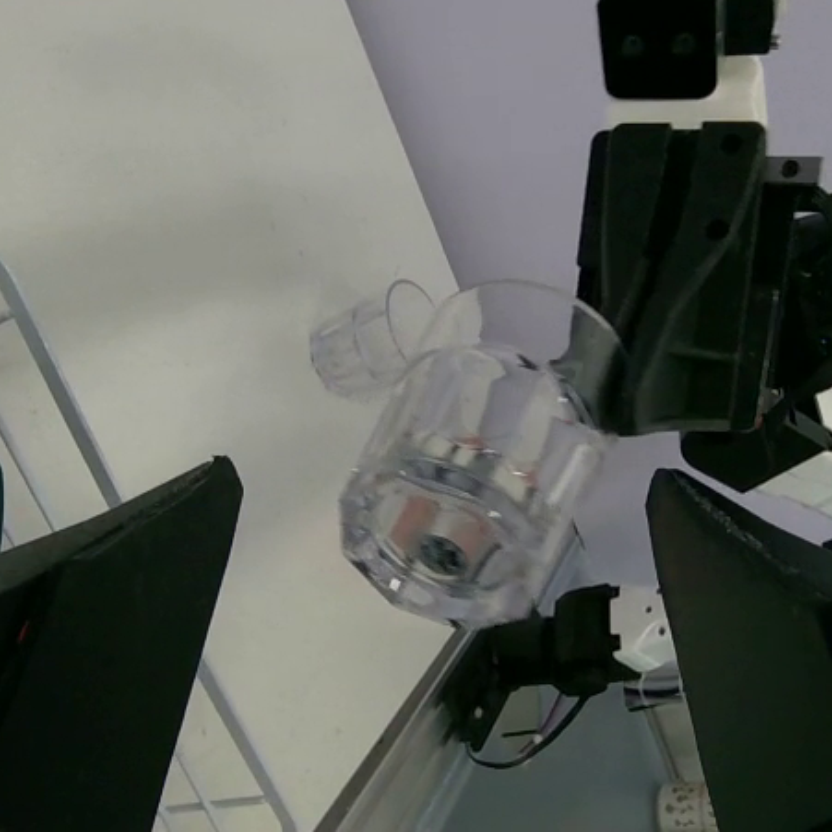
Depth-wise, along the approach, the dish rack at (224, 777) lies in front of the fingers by 0.5 in.
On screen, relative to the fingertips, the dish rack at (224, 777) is lower.
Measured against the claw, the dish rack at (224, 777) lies left.
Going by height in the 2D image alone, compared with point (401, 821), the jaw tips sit higher.
